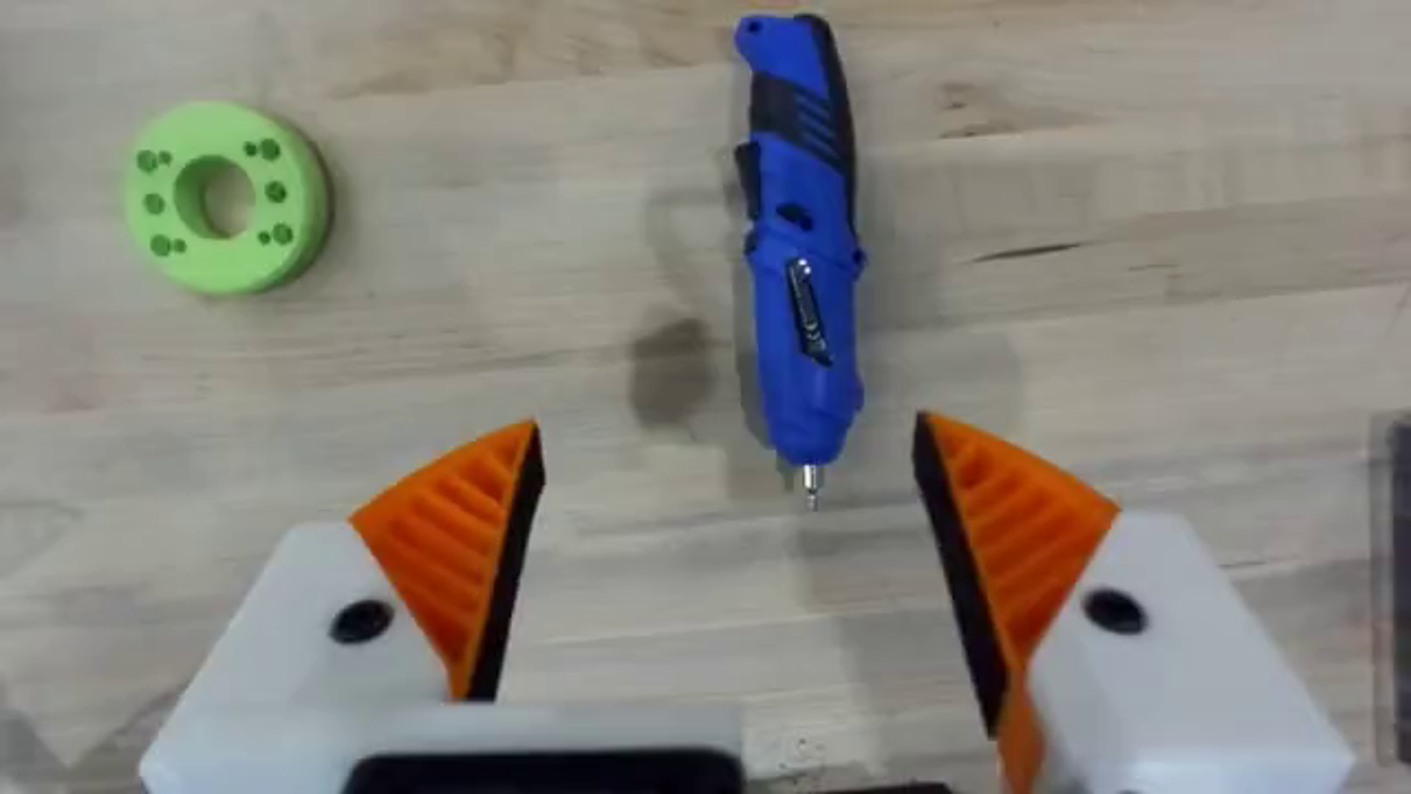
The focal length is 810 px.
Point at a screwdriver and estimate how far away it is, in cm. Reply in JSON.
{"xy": [796, 243], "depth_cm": 35.6}
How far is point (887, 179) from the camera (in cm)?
39.3
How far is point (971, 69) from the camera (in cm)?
38.6
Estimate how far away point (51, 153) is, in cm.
38.8
